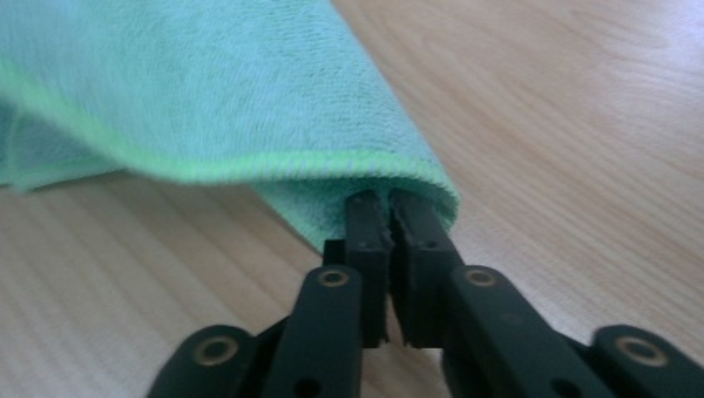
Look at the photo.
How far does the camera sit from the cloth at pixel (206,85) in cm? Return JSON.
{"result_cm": 9.5}
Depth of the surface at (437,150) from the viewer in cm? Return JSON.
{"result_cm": 12.5}
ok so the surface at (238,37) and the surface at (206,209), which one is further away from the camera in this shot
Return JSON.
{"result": "surface at (206,209)"}
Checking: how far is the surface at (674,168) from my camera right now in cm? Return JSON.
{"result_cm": 11.8}
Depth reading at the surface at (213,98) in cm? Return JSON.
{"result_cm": 9.3}
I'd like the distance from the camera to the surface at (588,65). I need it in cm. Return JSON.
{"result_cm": 13.7}
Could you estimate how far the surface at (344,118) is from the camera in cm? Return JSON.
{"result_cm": 8.7}
